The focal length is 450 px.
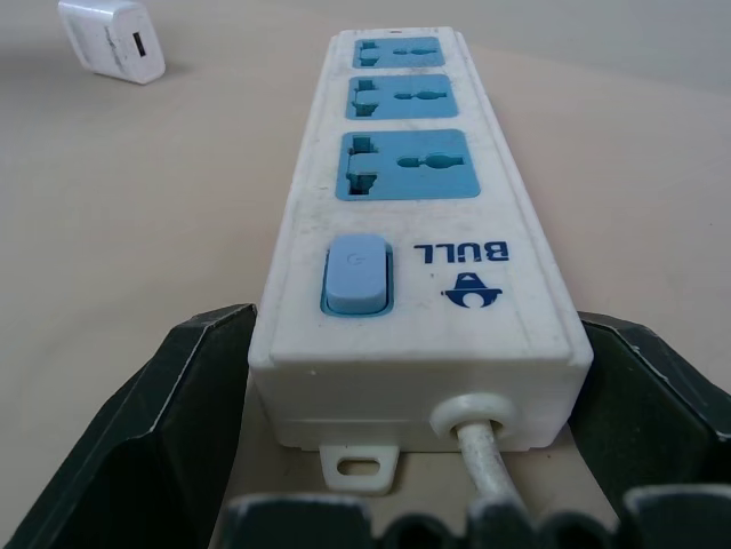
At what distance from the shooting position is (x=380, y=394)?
0.074 meters

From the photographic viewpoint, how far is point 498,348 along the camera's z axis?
6.9 cm

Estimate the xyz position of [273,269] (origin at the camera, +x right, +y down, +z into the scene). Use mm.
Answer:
(-16, -1, 84)

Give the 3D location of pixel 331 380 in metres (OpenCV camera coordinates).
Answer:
(-0.004, 0.017, 0.072)

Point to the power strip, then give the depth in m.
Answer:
(417, 245), 0.086 m

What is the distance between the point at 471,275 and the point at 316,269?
0.028 metres

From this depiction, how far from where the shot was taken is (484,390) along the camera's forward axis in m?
0.073

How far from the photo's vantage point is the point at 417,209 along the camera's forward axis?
0.310 feet

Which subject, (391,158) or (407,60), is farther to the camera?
(407,60)

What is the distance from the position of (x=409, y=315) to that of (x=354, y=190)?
43 millimetres

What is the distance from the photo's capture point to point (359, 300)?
2.88 inches

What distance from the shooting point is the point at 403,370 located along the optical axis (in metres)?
0.070

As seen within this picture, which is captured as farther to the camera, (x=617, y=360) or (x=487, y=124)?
(x=487, y=124)

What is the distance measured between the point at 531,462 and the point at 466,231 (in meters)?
0.050

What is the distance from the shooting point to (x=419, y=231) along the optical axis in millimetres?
89

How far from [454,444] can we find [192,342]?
0.171ft

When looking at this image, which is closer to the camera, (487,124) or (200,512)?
(200,512)

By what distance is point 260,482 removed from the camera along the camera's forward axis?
9.3 centimetres
